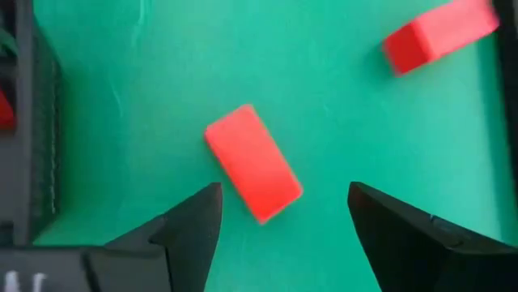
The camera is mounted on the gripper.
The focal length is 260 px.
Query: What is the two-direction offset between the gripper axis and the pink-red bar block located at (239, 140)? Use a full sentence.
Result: In the wrist camera view, aligning the jaws with the pink-red bar block located at (239, 140) takes a move of 0.8 inches left and 0.5 inches up.
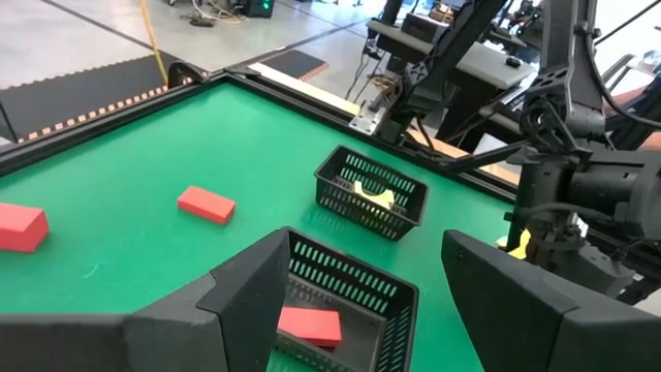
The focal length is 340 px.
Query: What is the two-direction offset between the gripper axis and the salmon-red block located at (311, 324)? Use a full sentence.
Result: In the wrist camera view, aligning the jaws with the salmon-red block located at (311, 324) takes a move of 1.3 inches left and 7.1 inches down.
